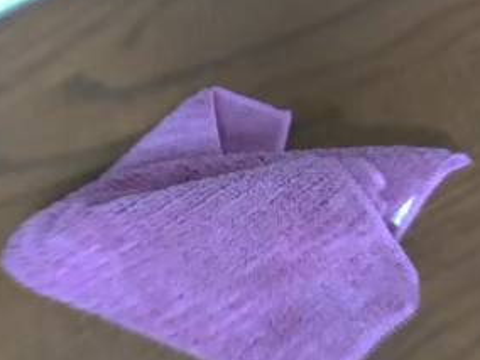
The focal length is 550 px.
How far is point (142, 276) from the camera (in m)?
0.246
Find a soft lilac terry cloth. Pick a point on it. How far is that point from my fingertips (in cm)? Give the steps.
Where the fingertips would meet: pixel (225, 351), depth: about 9.5 cm
Soft lilac terry cloth: pixel (222, 245), depth: about 24.1 cm
Ahead = object depth - fingertip depth = 24.1 - 9.5 = 14.6 cm
Right of the fingertips: about -0.2 cm
Down from the fingertips: about 0.7 cm
Straight-line distance = sqrt(ahead^2 + right^2 + down^2) = sqrt(14.6^2 + (-0.2)^2 + 0.7^2) = 14.6 cm
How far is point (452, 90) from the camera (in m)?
0.305
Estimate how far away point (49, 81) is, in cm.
32.9
